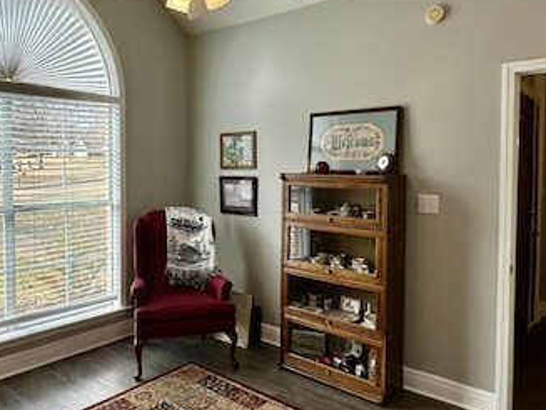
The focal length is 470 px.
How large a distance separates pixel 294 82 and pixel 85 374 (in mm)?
2762

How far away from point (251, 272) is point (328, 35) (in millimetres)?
2037

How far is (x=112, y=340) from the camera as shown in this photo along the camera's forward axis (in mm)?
3878

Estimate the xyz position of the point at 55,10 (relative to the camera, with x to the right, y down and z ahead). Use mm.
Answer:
(-1698, -1511, 3436)

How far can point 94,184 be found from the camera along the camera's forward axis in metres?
3.81

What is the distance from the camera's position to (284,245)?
3.58 metres

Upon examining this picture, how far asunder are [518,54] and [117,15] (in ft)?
9.65

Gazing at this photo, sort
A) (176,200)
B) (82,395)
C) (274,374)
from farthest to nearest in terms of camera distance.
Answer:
(176,200) > (274,374) > (82,395)

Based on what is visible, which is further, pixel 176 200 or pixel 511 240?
pixel 176 200

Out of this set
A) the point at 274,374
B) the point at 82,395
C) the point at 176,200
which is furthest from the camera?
the point at 176,200

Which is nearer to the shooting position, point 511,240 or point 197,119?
point 511,240

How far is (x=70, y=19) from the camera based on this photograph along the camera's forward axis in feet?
11.6

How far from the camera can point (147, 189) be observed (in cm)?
416

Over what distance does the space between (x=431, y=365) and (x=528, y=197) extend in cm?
218

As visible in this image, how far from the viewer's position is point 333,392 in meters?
3.24

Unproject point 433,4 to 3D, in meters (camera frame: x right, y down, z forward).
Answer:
(0.98, -1.28, 3.17)

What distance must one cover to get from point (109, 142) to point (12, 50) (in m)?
1.03

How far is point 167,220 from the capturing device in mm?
3934

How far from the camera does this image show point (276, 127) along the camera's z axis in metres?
3.92

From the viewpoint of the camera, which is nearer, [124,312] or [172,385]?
[172,385]

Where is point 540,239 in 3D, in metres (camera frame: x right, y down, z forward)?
(2.65, 0.36, 5.19)

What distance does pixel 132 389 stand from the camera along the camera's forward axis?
3.06 m

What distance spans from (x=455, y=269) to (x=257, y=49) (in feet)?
7.58
